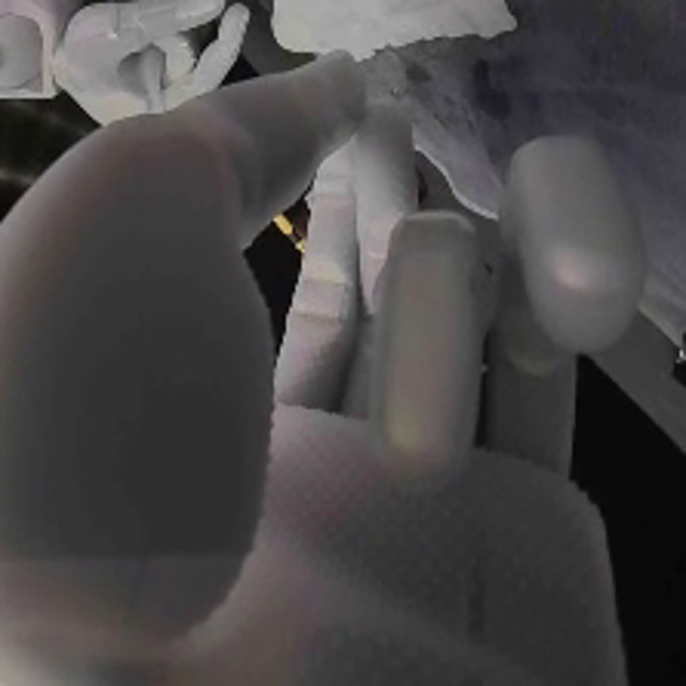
Q: the camera and point (493, 179) more than 7.2 inches apart? (yes/no)
A: Yes.
Q: Give me the range from the camera to point (444, 155). In inches, please.
A: Approx. 10.1 inches.
Q: What's the extra depth of point (299, 23) beyond point (339, 7)? In inches, please.
A: Approx. 1.2 inches.
Q: camera to point (555, 50) distance pls
In inches, please.
A: Approx. 4.6 inches.
Q: If I'm looking through this camera, how far away is point (309, 23)? In inches, please.
A: Approx. 9.1 inches.
Q: Range to point (395, 10)? In inches, please.
A: Approx. 6.7 inches.
Q: Any idea how far point (555, 50) is from point (493, 179)? In inches, please.
A: Approx. 4.5 inches.
